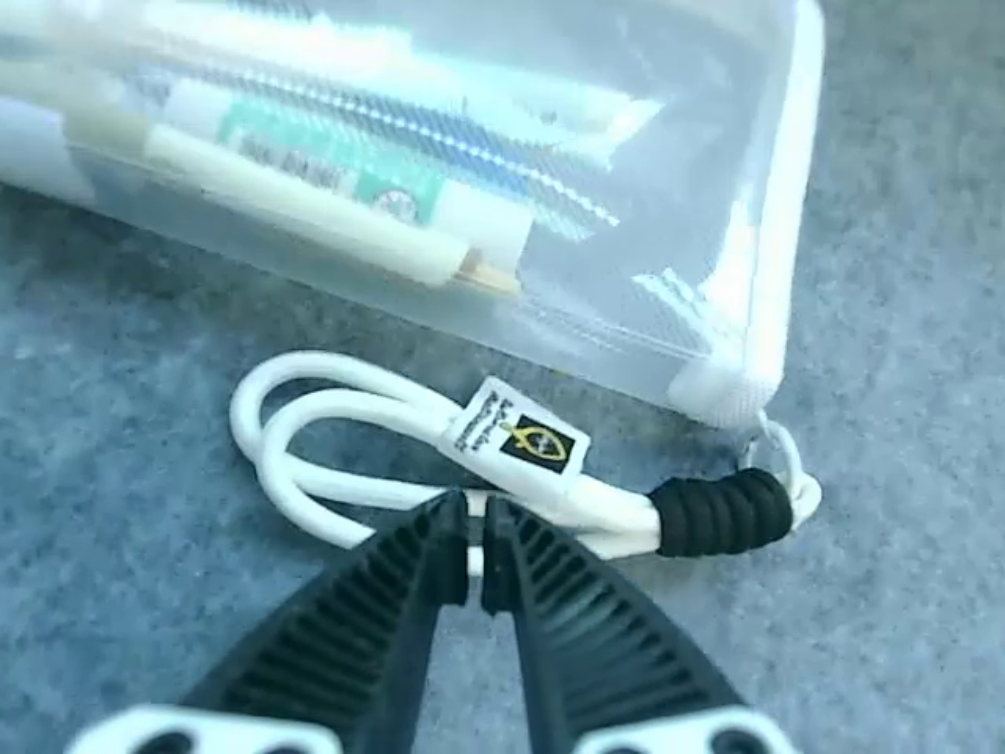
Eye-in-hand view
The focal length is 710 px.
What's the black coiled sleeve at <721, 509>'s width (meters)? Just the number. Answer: 0.016
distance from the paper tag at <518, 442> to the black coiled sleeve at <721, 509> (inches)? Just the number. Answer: 1.8
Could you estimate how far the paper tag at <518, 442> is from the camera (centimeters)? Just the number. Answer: 14.4
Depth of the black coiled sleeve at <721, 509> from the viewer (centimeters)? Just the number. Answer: 15.0
